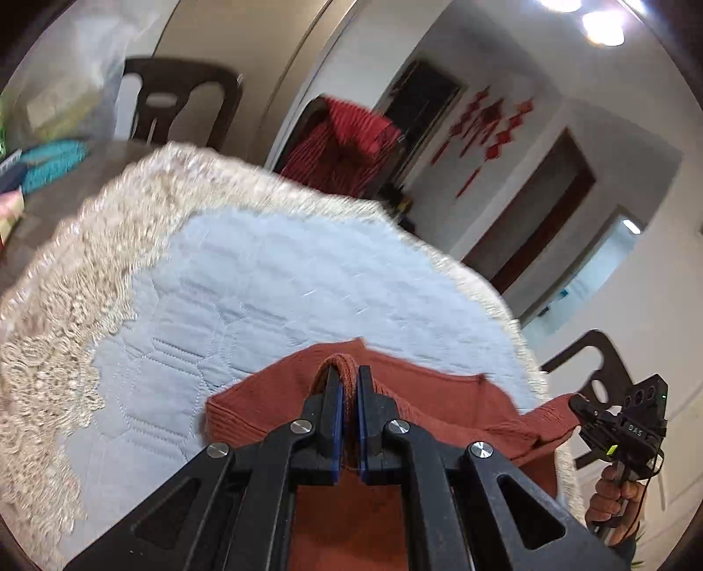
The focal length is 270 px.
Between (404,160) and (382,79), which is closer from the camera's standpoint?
(382,79)

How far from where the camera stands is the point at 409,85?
7.929 feet

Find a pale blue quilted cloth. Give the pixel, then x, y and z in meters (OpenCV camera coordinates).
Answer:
(264,281), at (-0.080, -0.020, 0.251)

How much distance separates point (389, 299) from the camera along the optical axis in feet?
1.10

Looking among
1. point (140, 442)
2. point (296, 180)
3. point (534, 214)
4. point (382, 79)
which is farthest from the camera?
point (534, 214)

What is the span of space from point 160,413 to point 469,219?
8.433ft

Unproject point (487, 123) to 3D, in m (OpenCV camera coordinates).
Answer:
(1.494, -1.915, 2.142)

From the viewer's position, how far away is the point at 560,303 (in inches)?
128.36

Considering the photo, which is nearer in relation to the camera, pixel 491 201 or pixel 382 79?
pixel 382 79

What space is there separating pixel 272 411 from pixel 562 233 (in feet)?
10.69

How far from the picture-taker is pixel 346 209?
1.439 feet

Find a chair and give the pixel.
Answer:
[602,365]

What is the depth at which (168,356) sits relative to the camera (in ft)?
0.51

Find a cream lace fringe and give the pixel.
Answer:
[66,316]

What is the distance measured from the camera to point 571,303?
10.102ft

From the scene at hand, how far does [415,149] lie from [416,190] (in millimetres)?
614

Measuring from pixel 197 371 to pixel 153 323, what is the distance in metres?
0.05

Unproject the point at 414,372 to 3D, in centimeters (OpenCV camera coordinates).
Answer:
(6.6, 6.9, 25.3)

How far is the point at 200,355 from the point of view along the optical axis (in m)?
0.17

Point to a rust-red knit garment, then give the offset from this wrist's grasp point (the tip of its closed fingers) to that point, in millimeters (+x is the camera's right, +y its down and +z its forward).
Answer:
(440, 409), offset (86, 64, 97)

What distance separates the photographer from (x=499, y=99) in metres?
1.96
